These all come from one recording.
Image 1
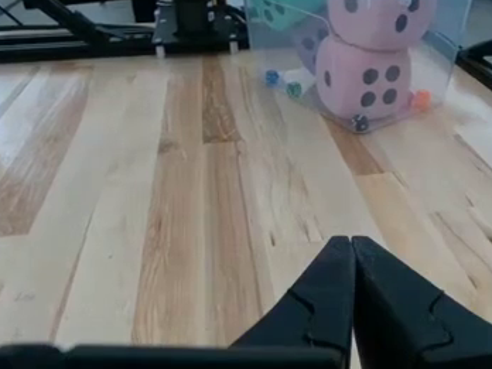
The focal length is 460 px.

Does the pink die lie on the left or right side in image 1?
right
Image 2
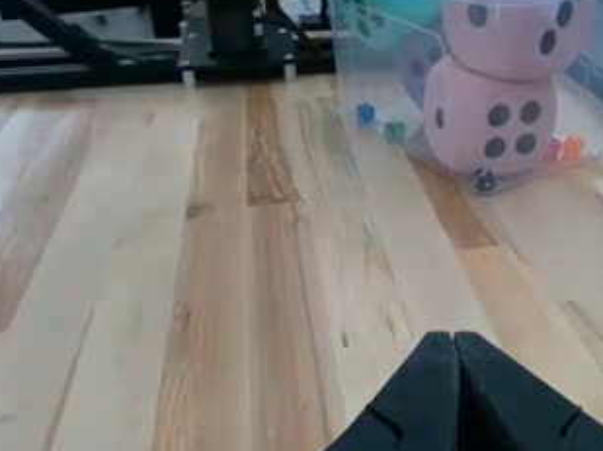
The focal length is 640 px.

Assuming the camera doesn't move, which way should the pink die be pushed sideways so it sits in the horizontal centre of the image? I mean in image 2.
left
